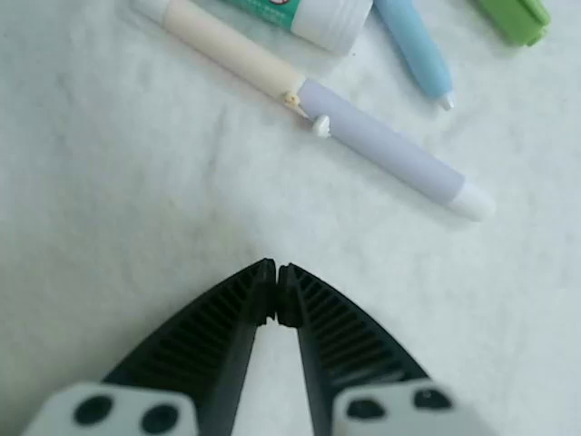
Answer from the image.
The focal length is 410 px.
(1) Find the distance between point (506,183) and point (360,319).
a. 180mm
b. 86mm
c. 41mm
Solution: b.
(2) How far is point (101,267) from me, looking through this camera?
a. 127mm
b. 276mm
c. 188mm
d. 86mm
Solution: a.
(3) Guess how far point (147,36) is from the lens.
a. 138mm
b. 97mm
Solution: a.
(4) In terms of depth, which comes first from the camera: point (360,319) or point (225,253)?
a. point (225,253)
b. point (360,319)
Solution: b.
